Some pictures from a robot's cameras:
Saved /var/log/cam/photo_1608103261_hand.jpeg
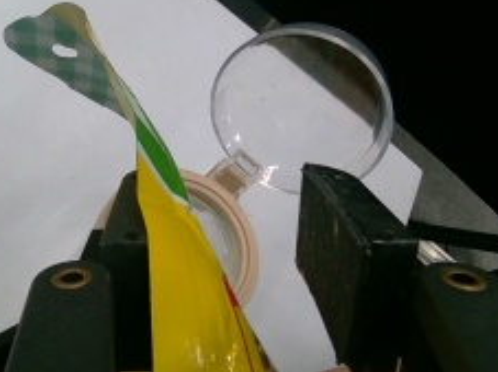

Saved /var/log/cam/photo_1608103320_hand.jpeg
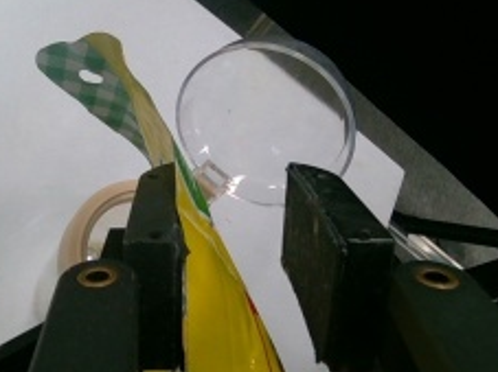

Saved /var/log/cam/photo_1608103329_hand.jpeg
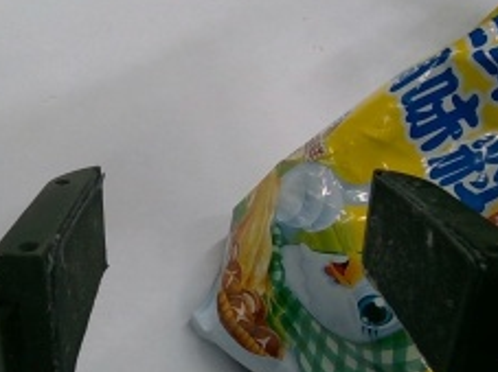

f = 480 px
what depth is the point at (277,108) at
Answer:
302 millimetres
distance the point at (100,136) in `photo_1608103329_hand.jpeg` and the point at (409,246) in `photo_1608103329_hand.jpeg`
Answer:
178 millimetres
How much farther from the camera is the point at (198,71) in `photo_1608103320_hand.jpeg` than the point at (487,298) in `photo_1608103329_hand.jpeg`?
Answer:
128 millimetres
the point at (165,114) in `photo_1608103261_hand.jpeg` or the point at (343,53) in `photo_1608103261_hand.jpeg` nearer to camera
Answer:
The point at (343,53) in `photo_1608103261_hand.jpeg`
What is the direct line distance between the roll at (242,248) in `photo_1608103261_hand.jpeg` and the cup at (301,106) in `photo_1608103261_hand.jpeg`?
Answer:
74 millimetres
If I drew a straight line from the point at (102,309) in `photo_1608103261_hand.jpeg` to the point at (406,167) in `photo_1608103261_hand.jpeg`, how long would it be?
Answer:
459 millimetres
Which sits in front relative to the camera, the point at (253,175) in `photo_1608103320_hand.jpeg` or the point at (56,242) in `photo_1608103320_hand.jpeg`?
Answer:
The point at (253,175) in `photo_1608103320_hand.jpeg`
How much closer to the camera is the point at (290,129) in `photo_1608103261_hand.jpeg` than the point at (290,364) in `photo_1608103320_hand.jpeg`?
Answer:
111 millimetres
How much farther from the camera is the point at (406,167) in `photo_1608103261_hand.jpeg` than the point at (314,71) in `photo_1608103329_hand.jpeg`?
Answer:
149 millimetres
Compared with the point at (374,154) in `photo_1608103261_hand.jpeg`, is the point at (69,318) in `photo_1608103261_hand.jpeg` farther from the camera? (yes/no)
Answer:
No
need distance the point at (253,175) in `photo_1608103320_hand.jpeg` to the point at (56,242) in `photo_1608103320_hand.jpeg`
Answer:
140 millimetres
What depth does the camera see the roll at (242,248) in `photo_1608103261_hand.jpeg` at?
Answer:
237 millimetres
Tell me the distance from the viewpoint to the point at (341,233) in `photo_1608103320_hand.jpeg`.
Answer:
82 millimetres
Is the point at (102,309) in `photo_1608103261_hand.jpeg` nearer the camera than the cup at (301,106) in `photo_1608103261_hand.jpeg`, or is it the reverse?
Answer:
The point at (102,309) in `photo_1608103261_hand.jpeg`
